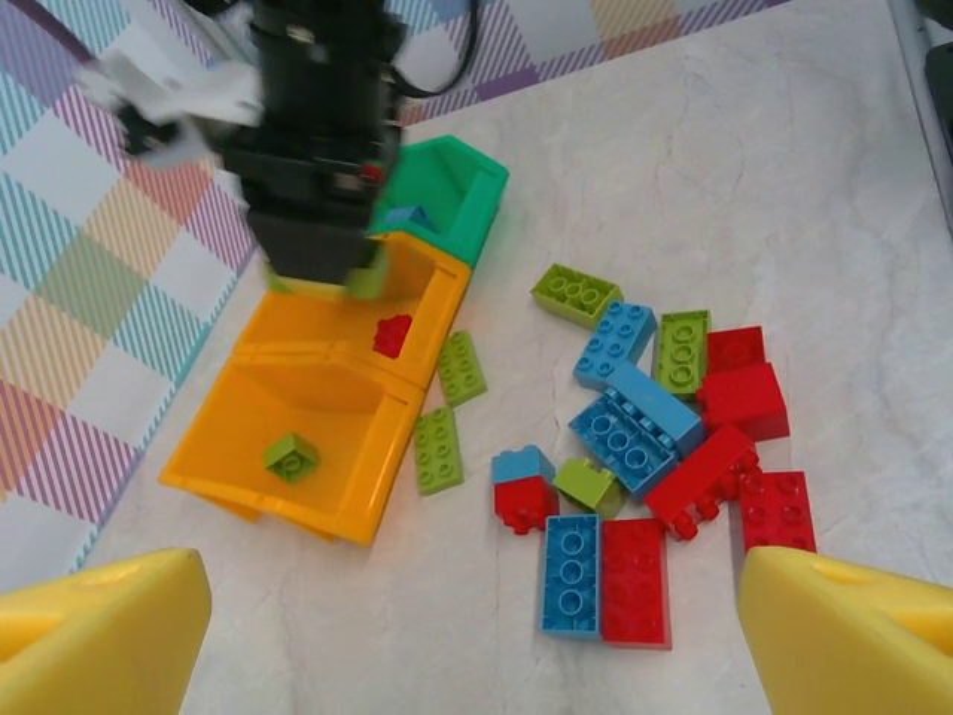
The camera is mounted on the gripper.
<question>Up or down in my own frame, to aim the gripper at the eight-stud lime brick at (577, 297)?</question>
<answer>Down.</answer>
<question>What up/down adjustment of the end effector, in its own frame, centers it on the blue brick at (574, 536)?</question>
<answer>Down 16.6 cm.</answer>
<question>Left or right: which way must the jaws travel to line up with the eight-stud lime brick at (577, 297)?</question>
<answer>Right.</answer>
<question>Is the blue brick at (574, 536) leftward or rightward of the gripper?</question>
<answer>Right.</answer>
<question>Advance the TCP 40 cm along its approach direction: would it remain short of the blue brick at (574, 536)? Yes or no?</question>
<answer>No.</answer>
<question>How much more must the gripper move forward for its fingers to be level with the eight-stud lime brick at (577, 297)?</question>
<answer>~34.4 cm.</answer>
